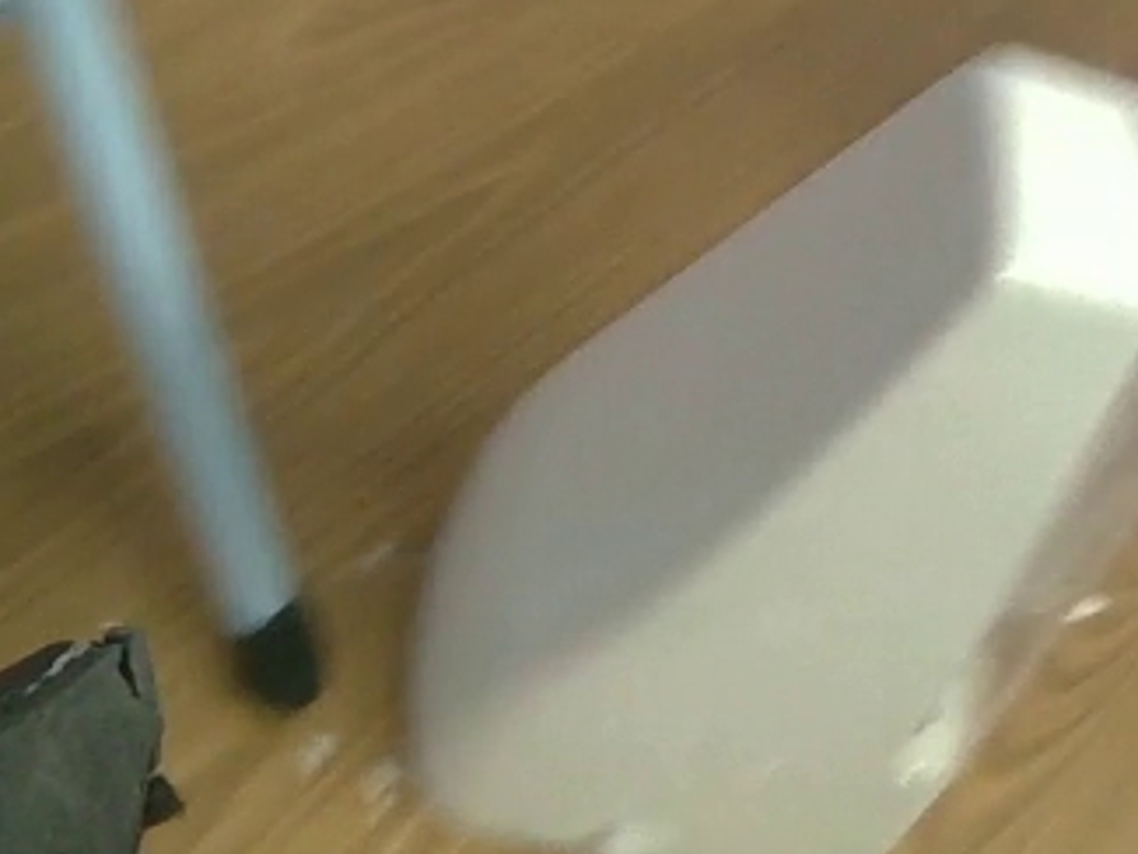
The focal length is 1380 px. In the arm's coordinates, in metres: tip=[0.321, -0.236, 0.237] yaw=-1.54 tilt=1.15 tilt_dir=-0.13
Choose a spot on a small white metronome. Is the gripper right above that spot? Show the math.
Small white metronome: pixel (765, 551)
Spot straight below the gripper: below the picture
Offset right in the picture ≈ 0.032 m
Offset up in the picture ≈ 0.061 m
Picture right, in the arm's axes = (cos(yaw), sin(yaw)) = (cos(-1.54), sin(-1.54)) = (0.031, -1.000)
Picture up, in the arm's axes = (-sin(yaw), cos(yaw)) = (1.000, 0.031)
Move = offset right × picture right + offset up × picture up = 0.032 × (0.031, -1.000) + 0.061 × (1.000, 0.031) = (0.062, -0.030) m
New position = tip + move = (0.321, -0.236) + (0.062, -0.030) = (0.383, -0.266) m
Length of the move = √(0.062² + (-0.030)²) = 0.069 m
Lined up (within 0.02 m)? 0.069 ≥ 0.02, so no
